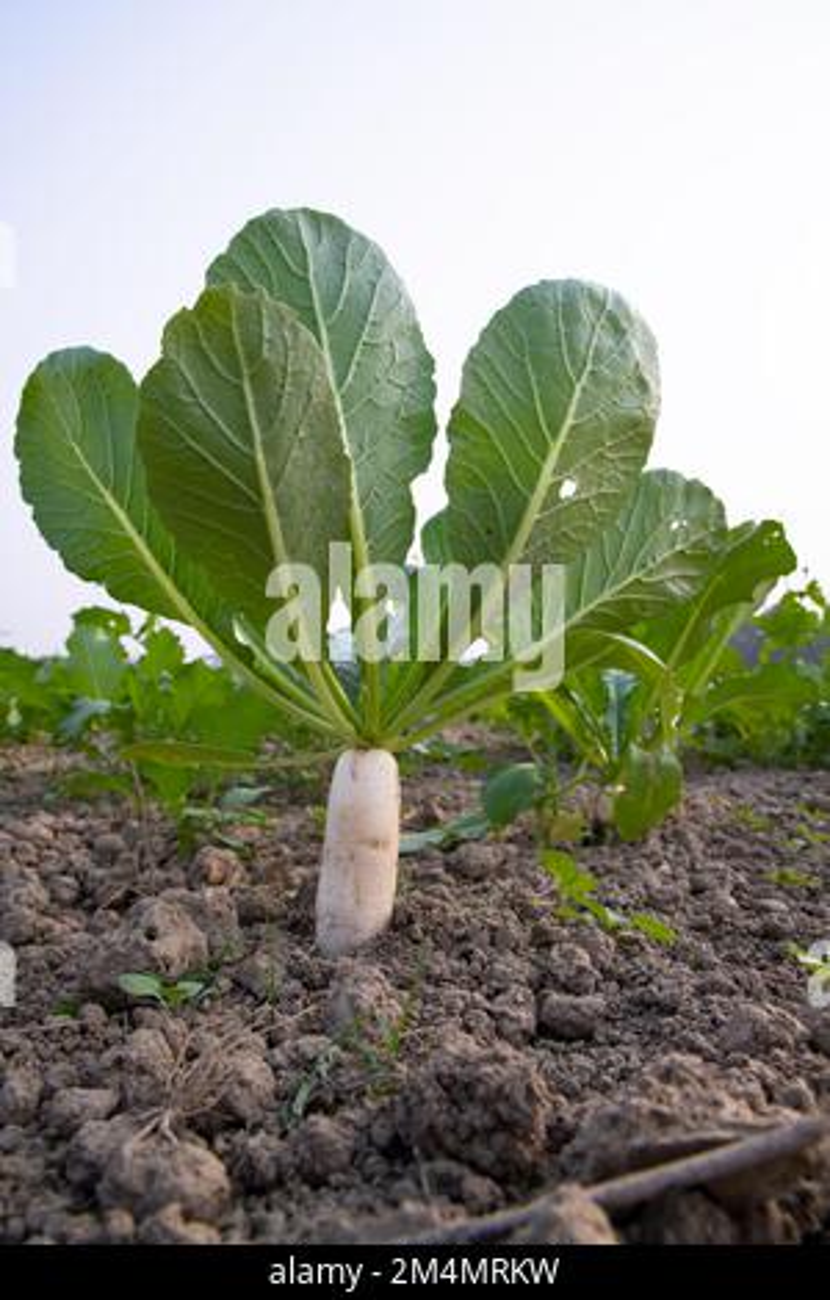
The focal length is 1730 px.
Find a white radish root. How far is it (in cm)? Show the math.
Position in the image: (361, 850)
Edge pixels: (344, 952), (372, 750)
Span in pixels = √((372 − 344)² + (952 − 750)²) = 204 px
Real span ≈ 12.4 cm
Depth = focal length × real span / span in pixels = 1730 × 12.4 / 204 = 105.2 cm
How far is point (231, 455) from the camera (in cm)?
96.0
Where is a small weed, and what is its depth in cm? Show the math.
Position in the image: (593, 905)
Edge pixels: (543, 867), (668, 944)
Span in pixels = √((668 − 543)² + (944 − 867)²) = 147 px
Real span ≈ 8.8 cm
Depth = focal length × real span / span in pixels = 1730 × 8.8 / 147 = 103.6 cm
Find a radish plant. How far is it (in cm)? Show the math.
Position in the image: (338, 477)
Edge pixels: (17, 432), (704, 565)
Span in pixels = √((704 − 17)² + (565 − 432)²) = 700 px
Real span ≈ 41.8 cm
Depth = focal length × real span / span in pixels = 1730 × 41.8 / 700 = 103.3 cm
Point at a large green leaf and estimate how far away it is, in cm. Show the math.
Position in the image: (352, 355)
Edge pixels: (294, 211), (405, 557)
Span in pixels = √((405 − 294)² + (557 − 211)²) = 363 px
Real span ≈ 21.5 cm
Depth = focal length × real span / span in pixels = 1730 × 21.5 / 363 = 102.5 cm
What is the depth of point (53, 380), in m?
1.057
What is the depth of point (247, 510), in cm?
97.9
